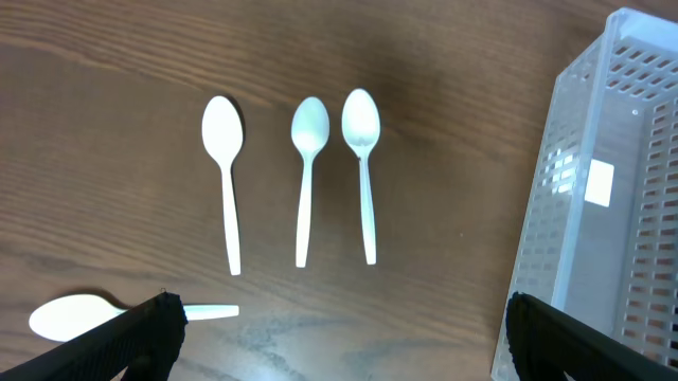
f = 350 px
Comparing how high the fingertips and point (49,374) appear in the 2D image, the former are higher.
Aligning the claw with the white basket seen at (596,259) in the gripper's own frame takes 25.0 cm to the right and 13.4 cm down.
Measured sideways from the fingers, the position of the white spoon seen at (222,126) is 11.4 cm to the left.
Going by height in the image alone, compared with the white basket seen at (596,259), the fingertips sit lower.
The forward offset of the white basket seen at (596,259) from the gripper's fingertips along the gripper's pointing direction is 19.9 cm.
